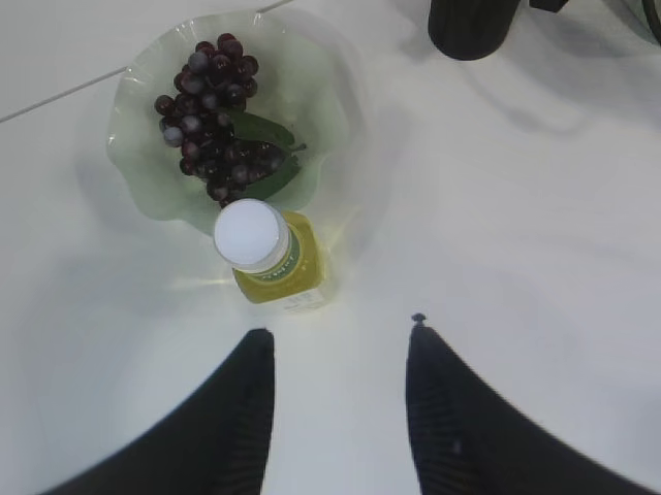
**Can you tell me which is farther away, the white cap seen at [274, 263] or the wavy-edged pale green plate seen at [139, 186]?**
the wavy-edged pale green plate

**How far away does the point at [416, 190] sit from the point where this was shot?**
0.489 m

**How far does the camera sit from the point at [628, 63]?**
0.499 m

